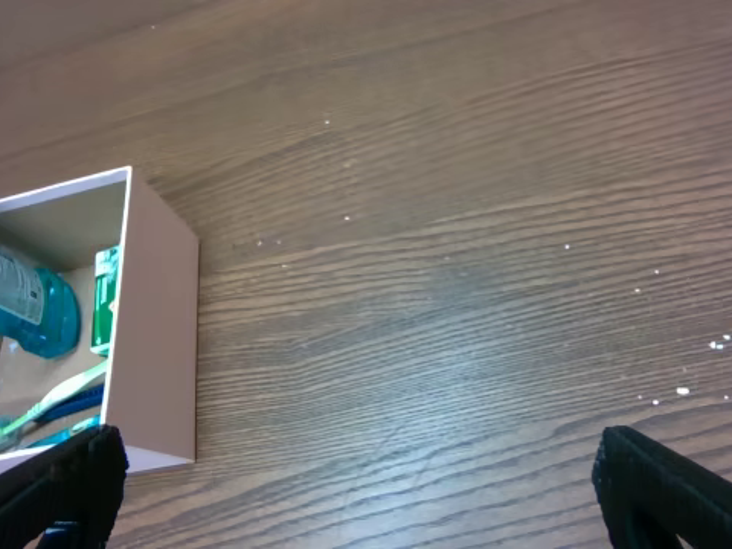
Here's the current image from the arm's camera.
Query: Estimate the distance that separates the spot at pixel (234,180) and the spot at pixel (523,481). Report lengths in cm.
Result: 33.6
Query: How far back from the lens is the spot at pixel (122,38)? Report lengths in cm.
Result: 58.7
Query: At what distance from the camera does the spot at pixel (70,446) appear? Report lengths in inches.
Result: 3.2
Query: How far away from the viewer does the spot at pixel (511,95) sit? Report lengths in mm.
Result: 432
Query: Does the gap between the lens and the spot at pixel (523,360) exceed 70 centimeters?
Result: no
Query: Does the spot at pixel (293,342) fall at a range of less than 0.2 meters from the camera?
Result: no
